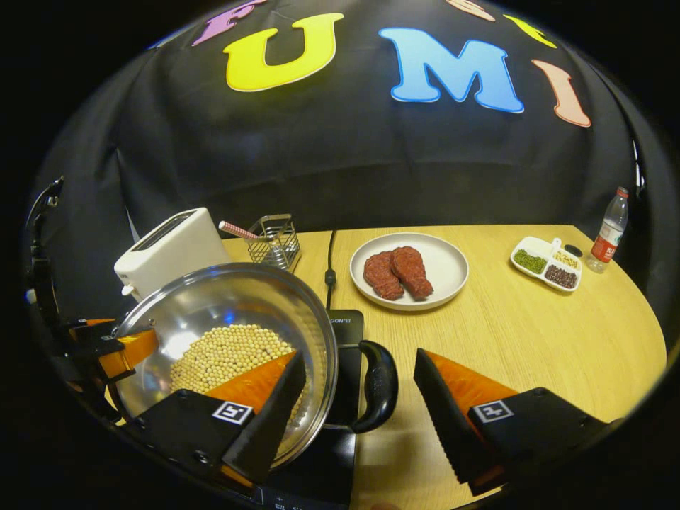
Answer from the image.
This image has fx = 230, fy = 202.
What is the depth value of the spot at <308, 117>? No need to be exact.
roughly 44 cm
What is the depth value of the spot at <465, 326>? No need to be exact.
roughly 28 cm
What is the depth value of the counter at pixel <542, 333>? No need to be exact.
roughly 22 cm
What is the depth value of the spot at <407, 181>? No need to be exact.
roughly 51 cm
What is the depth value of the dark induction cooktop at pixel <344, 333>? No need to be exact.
roughly 25 cm
